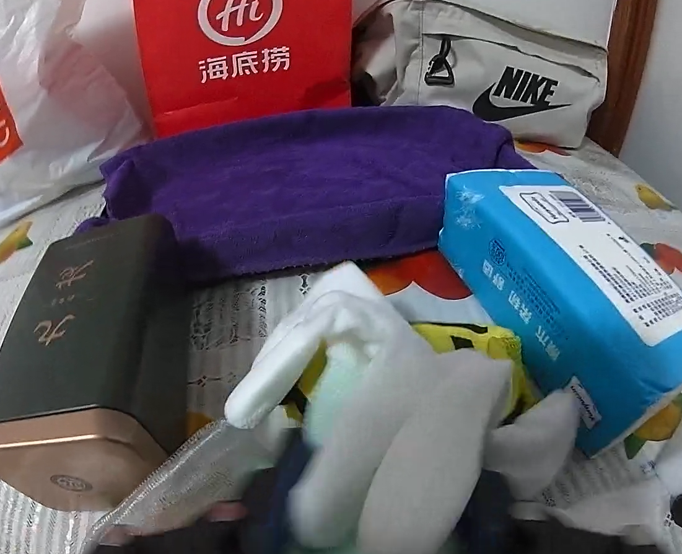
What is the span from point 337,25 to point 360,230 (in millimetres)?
274

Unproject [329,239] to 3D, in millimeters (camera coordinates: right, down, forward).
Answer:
(-7, -21, 209)

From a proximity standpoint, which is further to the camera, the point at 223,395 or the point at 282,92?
the point at 282,92

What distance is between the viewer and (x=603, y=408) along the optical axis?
0.385 feet

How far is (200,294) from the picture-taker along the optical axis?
0.699 feet

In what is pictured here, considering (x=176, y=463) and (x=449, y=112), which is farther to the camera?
(x=449, y=112)

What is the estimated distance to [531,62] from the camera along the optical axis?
368 mm

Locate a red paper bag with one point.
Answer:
(246,17)

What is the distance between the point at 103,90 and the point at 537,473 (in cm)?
47.4

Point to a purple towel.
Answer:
[308, 191]

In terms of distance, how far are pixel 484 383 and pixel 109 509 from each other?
15.3 centimetres

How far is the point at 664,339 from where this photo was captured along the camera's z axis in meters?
0.11

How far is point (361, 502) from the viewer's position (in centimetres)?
7.6

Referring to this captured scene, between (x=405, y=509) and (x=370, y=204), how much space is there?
169 millimetres

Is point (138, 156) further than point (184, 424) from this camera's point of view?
Yes

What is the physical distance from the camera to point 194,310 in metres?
0.20

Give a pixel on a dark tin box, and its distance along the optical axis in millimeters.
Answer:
[86,346], 108 millimeters

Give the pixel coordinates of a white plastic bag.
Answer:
(24, 96)

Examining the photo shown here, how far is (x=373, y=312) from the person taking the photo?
11.7 centimetres

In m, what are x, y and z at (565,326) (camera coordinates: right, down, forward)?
(0.092, 0.017, 0.135)

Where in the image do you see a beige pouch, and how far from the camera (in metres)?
(494,61), 0.363 metres

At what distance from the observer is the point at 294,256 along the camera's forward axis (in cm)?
20.9

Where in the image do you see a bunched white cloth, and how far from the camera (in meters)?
(382, 426), 0.087 meters
